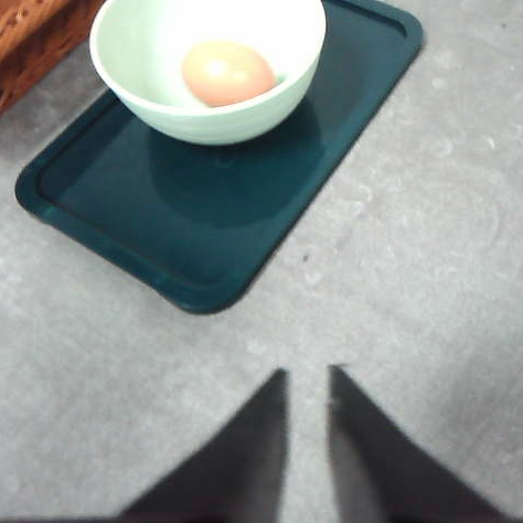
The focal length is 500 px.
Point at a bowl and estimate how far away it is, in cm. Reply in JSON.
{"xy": [139, 39], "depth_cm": 30.8}
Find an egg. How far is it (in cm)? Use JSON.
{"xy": [225, 72], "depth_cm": 28.8}
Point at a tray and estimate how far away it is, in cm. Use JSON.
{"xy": [191, 217], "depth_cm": 29.6}
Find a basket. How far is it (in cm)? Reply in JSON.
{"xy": [31, 33], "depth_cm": 31.3}
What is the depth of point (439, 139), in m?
0.324
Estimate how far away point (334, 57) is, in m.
0.353
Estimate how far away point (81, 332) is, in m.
0.271
